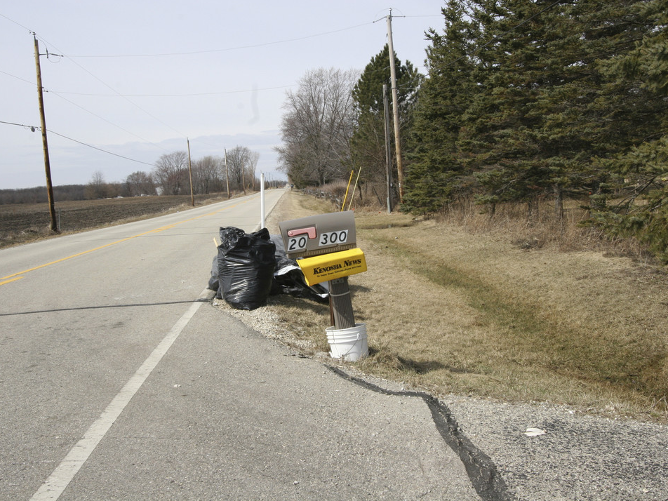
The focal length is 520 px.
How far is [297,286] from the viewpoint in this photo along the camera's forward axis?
8177 mm

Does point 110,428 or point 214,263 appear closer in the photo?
point 110,428

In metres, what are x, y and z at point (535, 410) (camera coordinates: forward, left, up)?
(3.73, -1.45, -1.15)

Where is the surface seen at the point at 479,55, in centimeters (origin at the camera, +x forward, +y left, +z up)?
(1674, -469, 628)

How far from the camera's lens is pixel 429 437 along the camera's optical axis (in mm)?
3328

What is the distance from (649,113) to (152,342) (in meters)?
11.5

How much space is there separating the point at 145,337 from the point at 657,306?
781 cm

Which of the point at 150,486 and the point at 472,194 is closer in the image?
the point at 150,486

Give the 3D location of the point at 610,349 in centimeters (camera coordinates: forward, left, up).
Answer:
(744, -394, -141)

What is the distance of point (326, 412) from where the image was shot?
384 cm

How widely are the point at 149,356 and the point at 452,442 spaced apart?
3288mm

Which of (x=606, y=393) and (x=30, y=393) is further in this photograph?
(x=606, y=393)

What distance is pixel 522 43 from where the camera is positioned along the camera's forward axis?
48.8 ft

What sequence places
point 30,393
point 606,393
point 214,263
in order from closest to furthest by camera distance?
point 30,393, point 606,393, point 214,263

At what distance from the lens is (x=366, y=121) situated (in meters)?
36.6

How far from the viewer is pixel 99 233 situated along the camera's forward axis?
2059cm

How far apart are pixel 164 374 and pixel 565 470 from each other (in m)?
3.37

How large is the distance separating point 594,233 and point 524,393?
9.82 metres

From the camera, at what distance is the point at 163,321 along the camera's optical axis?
21.7ft

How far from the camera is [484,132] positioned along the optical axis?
61.2ft

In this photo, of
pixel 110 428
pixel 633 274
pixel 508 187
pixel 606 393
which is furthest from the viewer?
pixel 508 187

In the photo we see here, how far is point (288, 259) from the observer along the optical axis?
28.0ft

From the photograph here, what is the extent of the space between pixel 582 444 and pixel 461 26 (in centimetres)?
2035
